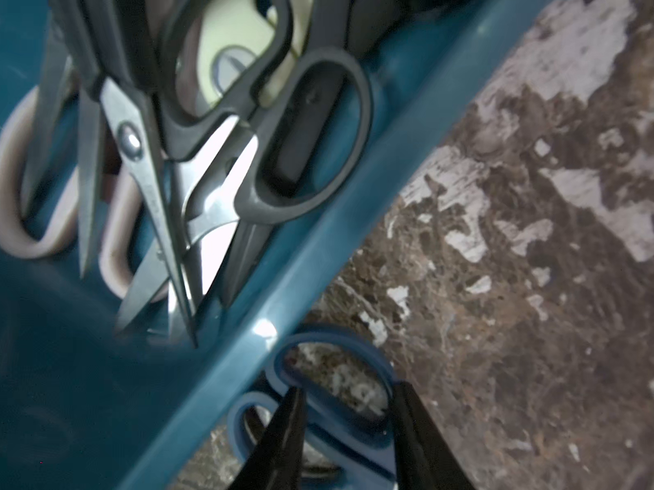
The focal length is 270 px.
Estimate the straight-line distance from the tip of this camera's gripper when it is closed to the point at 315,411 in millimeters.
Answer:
17

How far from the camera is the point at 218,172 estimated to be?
3.37 inches

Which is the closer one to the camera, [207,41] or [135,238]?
[207,41]

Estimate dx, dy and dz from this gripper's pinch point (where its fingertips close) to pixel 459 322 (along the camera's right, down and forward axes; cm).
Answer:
(4.3, -2.4, 0.6)

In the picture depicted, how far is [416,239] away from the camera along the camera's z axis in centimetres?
9.9

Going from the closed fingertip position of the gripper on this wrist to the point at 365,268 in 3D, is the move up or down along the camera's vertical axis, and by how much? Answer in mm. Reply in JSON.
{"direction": "up", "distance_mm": 42}

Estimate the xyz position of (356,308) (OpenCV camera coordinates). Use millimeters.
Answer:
(12, 22, 105)

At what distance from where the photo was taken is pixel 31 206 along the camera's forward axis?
0.109 m

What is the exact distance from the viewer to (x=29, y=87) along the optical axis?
4.11 inches

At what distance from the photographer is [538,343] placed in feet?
0.323

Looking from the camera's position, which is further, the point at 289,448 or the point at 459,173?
the point at 459,173

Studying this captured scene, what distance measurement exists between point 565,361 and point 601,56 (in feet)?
0.327

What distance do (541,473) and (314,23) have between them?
0.170 metres

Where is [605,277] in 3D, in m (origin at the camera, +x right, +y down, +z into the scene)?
(0.101, 0.011, 0.093)

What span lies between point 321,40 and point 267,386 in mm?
114

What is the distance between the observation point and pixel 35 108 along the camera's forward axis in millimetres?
94

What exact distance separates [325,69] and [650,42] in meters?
0.107

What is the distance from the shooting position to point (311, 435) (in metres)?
0.104

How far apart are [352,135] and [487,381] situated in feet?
0.325

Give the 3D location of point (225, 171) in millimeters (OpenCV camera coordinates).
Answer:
(-31, -21, 86)

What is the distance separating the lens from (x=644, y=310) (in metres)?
0.093

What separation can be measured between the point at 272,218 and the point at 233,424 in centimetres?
8.2

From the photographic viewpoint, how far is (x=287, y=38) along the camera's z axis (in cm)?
7.3

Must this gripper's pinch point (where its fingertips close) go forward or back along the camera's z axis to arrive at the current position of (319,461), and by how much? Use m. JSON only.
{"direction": "forward", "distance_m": 0.018}

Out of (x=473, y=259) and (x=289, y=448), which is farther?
(x=473, y=259)
